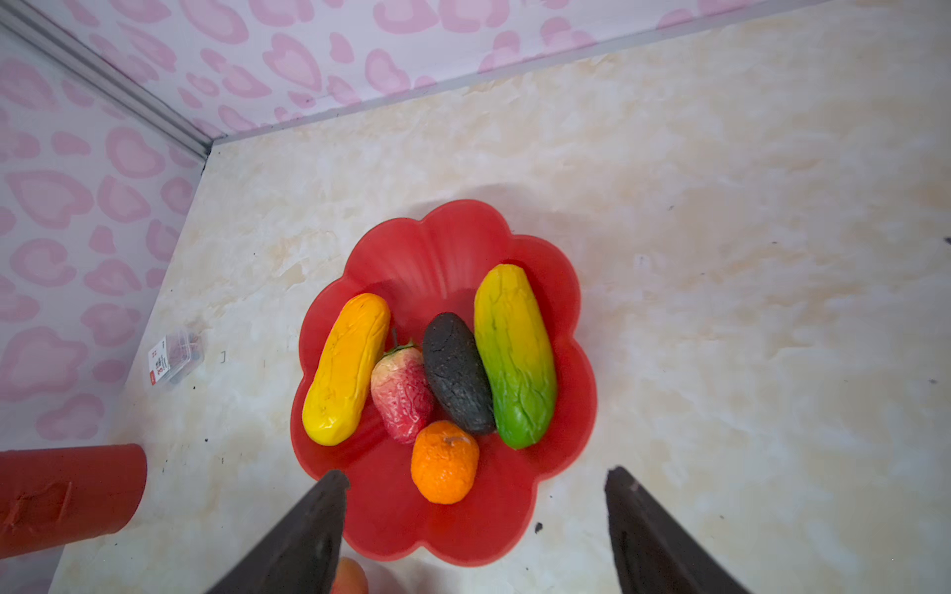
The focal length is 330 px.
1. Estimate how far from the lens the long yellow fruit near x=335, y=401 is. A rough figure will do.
26 cm
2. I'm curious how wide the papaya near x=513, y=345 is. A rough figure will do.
5 cm
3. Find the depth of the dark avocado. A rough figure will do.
24 cm
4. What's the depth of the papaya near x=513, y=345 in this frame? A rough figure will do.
23 cm
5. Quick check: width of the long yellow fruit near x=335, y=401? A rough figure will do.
4 cm
